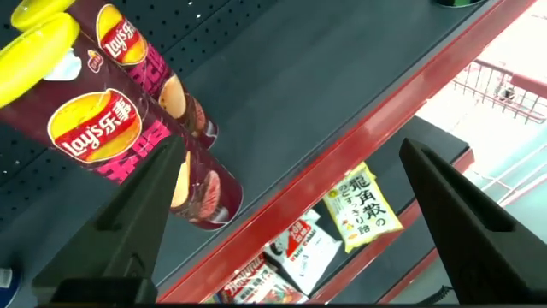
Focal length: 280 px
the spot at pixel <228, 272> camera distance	29.8 cm.
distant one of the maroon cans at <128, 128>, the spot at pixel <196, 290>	The spot at pixel <196, 290>.
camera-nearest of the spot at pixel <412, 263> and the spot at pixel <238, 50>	The spot at pixel <238, 50>.
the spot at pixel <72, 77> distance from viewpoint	15.1 cm.
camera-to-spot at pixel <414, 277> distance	92.9 cm.
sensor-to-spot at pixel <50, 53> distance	14.0 cm.
